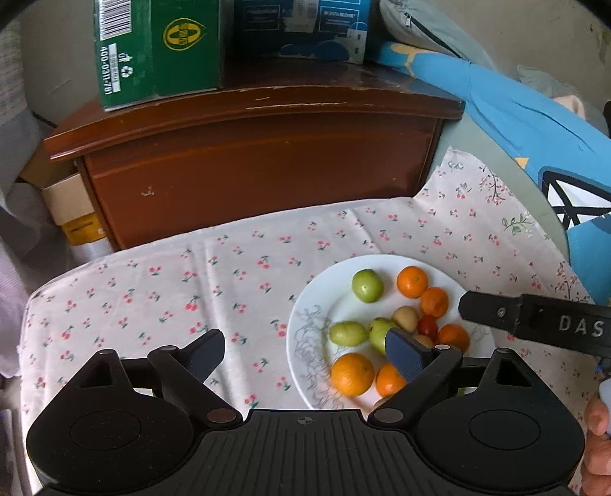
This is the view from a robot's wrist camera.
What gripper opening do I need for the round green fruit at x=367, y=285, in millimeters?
33 mm
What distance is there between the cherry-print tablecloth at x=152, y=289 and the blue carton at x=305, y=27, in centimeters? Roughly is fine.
47 cm
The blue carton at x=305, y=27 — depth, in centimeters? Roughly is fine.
36 cm
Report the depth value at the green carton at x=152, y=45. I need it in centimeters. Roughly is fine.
16 cm
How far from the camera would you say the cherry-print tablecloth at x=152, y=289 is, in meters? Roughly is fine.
0.27 m
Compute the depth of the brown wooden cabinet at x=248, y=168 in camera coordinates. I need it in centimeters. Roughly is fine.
29 cm
